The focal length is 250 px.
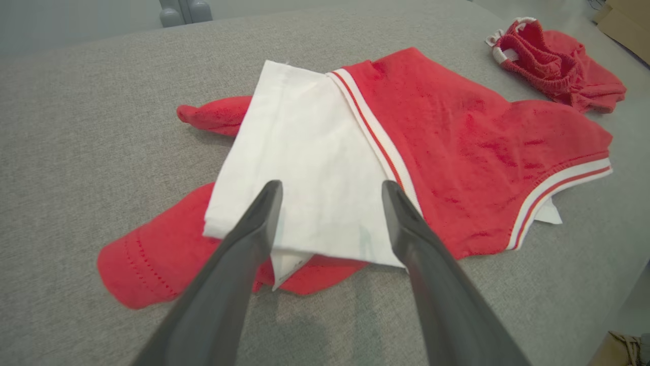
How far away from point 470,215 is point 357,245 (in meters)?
0.094

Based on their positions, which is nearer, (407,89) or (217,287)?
(217,287)

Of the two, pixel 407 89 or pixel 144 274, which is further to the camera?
pixel 407 89

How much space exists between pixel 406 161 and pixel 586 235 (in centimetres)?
20.7

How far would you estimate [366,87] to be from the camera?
18.0 cm

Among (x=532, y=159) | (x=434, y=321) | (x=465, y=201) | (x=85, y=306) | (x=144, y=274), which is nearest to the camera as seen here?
(x=434, y=321)

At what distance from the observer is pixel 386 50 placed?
0.960ft

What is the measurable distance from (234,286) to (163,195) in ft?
0.413

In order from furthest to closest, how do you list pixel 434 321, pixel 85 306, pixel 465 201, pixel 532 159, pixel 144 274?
1. pixel 532 159
2. pixel 465 201
3. pixel 85 306
4. pixel 144 274
5. pixel 434 321

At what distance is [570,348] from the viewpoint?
17.3 cm

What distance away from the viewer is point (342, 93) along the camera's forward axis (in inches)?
6.83

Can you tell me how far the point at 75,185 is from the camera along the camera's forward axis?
0.155 m

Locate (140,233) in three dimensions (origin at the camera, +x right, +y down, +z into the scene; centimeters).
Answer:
(-8.1, 2.6, 10.7)

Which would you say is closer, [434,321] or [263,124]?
[434,321]

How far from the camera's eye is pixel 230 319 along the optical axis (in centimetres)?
6.5

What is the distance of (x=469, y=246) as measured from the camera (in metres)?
0.170

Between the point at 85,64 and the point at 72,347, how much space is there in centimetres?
23.7

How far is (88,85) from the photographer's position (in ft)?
0.661

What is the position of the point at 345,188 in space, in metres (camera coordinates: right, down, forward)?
(0.013, 0.008, 0.149)

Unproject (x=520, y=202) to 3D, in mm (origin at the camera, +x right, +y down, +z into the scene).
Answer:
(154, 21, 189)

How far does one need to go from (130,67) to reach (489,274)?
34.8cm

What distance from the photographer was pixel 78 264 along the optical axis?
0.441 feet

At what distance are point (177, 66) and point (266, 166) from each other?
0.170m
